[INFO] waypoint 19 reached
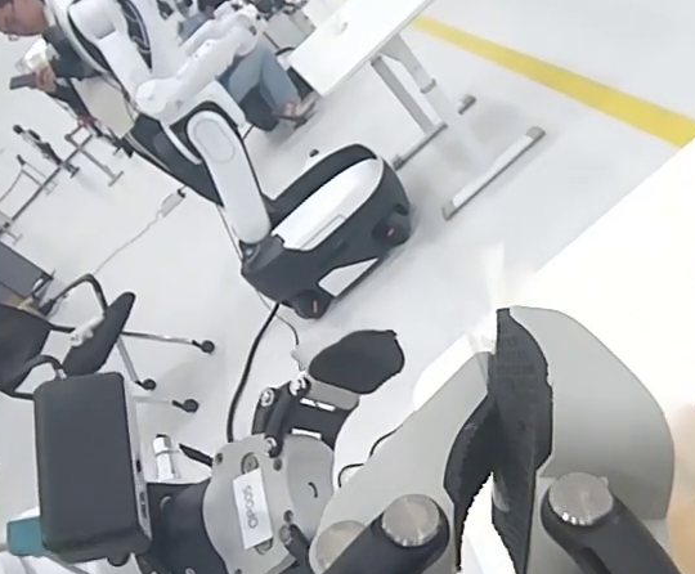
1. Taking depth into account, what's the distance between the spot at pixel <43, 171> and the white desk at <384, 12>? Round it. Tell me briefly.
549 cm
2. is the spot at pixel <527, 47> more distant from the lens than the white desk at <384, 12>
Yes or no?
yes
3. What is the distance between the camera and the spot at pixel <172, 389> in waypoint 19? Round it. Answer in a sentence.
It's roughly 310 cm from the lens.
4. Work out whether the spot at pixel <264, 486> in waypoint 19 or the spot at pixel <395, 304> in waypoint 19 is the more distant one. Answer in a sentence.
That's the spot at pixel <395, 304> in waypoint 19.
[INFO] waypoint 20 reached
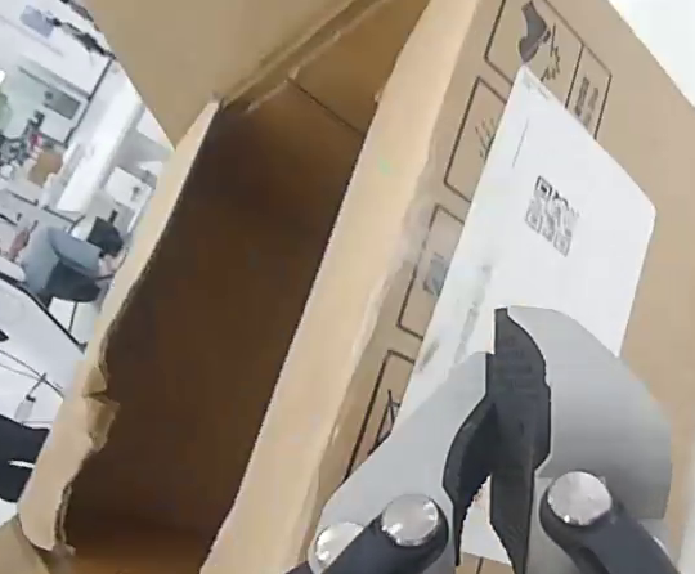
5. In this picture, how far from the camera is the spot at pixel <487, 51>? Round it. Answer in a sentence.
The depth is 16 cm.
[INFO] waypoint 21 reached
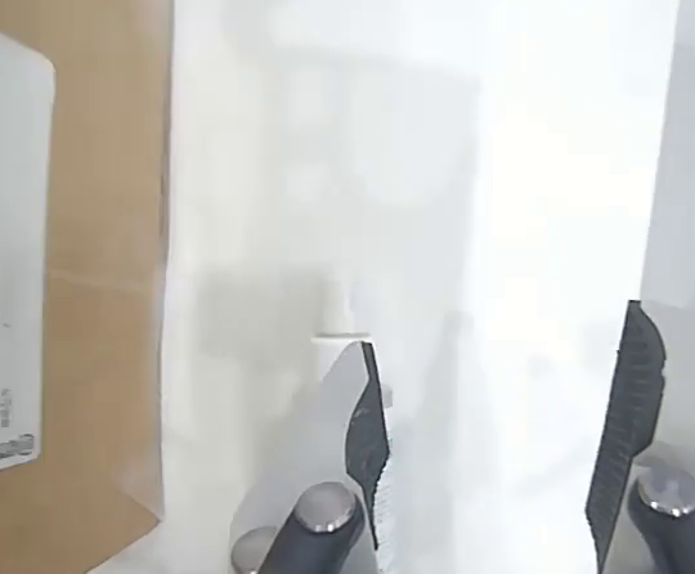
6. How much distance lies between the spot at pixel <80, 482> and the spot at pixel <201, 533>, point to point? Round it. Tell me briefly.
Roughly 7 cm in a straight line.
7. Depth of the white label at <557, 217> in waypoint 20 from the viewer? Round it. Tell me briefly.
Depth: 17 cm.
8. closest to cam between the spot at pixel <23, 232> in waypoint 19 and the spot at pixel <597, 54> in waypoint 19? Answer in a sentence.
The spot at pixel <597, 54> in waypoint 19 is nearer.
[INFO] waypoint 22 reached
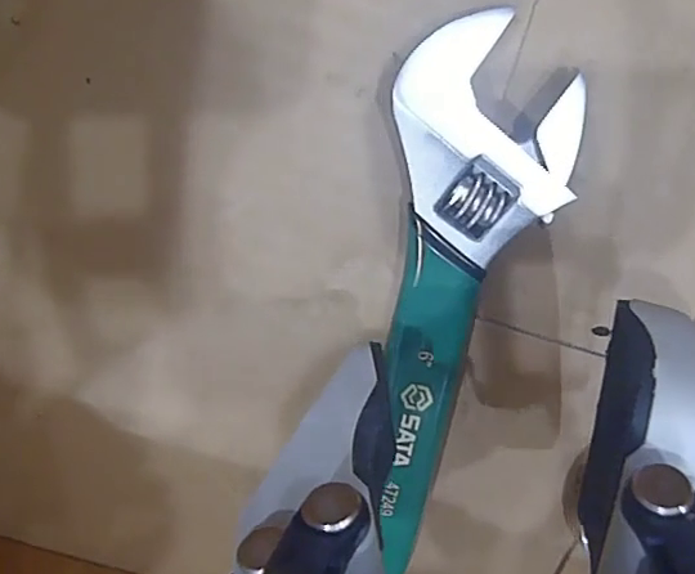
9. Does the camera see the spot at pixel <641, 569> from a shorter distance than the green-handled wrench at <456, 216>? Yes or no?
yes
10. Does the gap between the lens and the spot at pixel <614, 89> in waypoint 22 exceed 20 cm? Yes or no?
no
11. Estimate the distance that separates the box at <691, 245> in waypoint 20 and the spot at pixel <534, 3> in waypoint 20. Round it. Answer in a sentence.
My estimate is 10 cm.
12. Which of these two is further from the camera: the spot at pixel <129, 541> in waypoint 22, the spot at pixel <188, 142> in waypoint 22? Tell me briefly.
Probably the spot at pixel <129, 541> in waypoint 22.
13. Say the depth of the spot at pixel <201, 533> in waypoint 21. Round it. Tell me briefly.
Looks like 29 cm.
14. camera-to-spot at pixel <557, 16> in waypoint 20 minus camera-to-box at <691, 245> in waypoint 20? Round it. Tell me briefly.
Approximately -3 cm.
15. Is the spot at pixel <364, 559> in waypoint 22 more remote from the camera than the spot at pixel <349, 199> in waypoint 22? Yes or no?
no
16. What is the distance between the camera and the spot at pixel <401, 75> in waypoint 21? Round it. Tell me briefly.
26 cm, roughly.
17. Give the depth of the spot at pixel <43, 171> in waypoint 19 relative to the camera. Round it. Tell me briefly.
Around 680 cm.
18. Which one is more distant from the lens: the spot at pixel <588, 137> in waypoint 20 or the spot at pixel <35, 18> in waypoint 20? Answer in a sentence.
The spot at pixel <35, 18> in waypoint 20 is the more distant one.
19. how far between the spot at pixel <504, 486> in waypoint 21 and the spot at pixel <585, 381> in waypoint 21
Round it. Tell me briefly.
Close to 6 cm.
